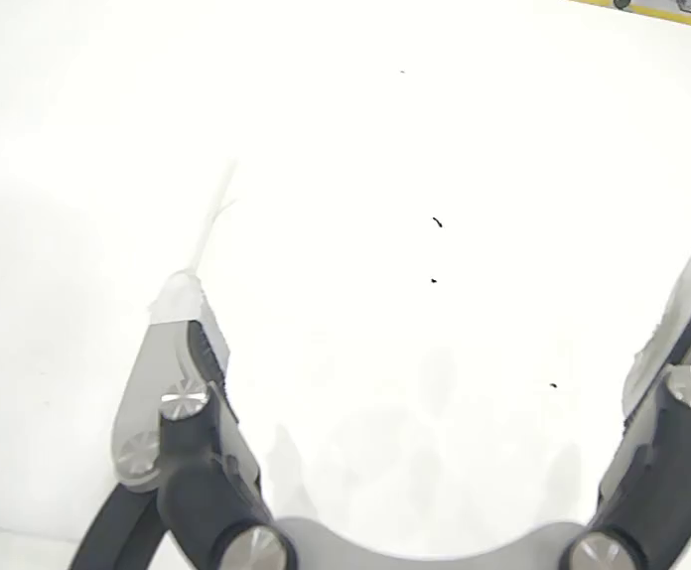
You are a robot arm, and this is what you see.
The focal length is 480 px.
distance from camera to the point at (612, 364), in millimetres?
Maybe 213 millimetres.
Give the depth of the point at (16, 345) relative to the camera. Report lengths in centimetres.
The depth is 22.3 centimetres.
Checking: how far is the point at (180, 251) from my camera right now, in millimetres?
Depth: 247 millimetres.
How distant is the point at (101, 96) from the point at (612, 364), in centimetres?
approx 33.8 centimetres
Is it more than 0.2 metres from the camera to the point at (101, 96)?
yes
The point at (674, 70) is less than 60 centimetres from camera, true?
yes
